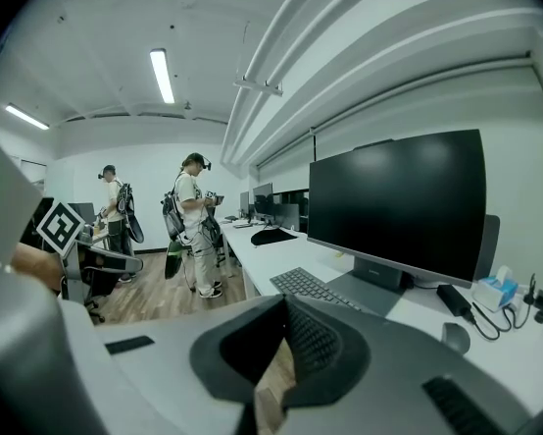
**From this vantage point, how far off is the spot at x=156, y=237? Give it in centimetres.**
306.9

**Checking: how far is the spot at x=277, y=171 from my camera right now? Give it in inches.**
89.3

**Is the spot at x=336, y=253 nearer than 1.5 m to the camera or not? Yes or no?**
yes

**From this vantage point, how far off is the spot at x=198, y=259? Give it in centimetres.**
145.9

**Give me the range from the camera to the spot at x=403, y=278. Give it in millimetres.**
351

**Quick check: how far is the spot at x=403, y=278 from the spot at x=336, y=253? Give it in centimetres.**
37.8

